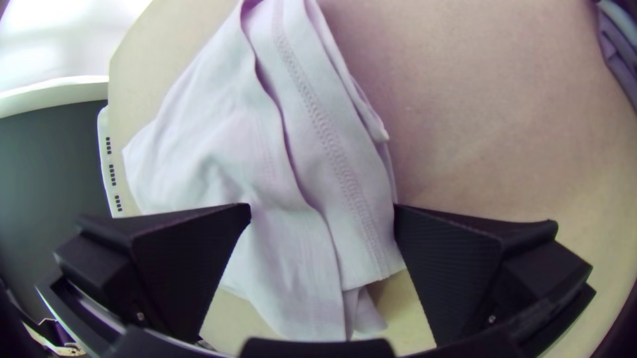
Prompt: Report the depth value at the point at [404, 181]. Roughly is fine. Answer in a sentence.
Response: From the look of it, the point at [404, 181] is 11 centimeters from the camera.

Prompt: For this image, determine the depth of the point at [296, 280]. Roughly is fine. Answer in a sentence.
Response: From the lens, the point at [296, 280] is about 11 centimeters away.

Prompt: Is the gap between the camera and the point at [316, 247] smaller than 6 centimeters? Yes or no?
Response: no

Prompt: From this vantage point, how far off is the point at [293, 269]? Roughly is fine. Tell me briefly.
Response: The depth of the point at [293, 269] is 11 centimeters.

